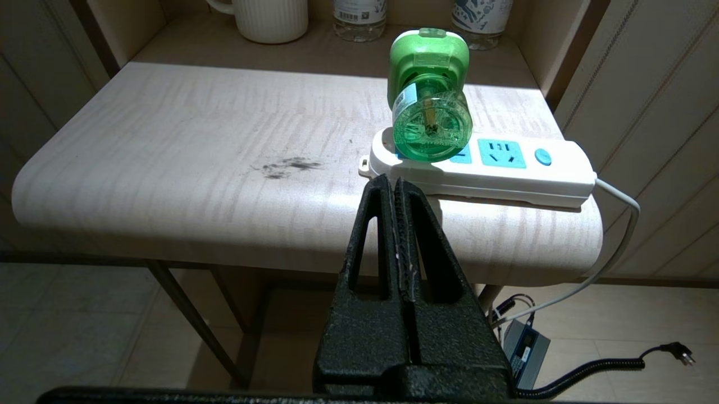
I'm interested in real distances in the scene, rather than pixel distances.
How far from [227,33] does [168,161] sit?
24.5 centimetres

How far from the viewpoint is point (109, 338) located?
941 millimetres

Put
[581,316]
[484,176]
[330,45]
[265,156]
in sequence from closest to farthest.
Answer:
[484,176] → [265,156] → [330,45] → [581,316]

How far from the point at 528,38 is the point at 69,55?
28.63 inches

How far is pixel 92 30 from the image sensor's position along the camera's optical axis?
1.215ft

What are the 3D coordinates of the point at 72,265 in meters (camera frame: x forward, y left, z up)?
(1.092, 0.886, -0.190)

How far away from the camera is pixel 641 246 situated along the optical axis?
0.96 m

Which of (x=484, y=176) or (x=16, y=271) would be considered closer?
(x=484, y=176)

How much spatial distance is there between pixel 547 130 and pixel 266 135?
0.894 ft

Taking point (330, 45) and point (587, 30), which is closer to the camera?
point (587, 30)

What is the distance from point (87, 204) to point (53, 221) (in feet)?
0.11

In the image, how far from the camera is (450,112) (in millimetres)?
196

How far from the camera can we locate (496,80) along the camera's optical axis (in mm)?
418

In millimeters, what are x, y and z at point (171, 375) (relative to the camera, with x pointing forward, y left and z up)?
(882, 470, -426)

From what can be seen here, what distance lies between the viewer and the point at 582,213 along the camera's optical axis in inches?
11.06

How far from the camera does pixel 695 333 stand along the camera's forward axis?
3.362 feet

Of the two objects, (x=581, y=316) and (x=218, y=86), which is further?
(x=581, y=316)

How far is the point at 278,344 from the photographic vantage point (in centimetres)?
94.7

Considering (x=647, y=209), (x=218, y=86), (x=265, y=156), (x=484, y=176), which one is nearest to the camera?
(x=484, y=176)

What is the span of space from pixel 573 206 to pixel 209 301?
39.10 inches

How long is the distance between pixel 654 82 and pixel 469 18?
0.39m

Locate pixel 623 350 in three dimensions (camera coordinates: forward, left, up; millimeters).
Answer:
(993, -724, -409)

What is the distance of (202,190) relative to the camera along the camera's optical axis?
29.4cm
